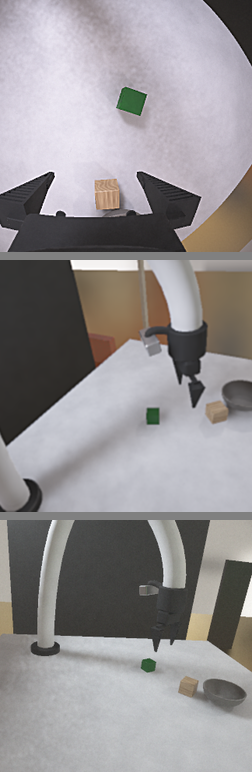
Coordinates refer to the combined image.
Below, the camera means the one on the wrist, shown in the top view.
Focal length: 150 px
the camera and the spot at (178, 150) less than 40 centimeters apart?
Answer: yes
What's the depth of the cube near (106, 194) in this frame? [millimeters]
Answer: About 211 millimeters from the camera.
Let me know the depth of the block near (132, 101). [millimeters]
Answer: 201 millimeters, roughly.
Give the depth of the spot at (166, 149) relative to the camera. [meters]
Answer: 0.257 meters.
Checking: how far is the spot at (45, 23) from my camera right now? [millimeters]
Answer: It's roughly 185 millimeters from the lens.
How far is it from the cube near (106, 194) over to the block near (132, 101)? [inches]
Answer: I get 5.4 inches.
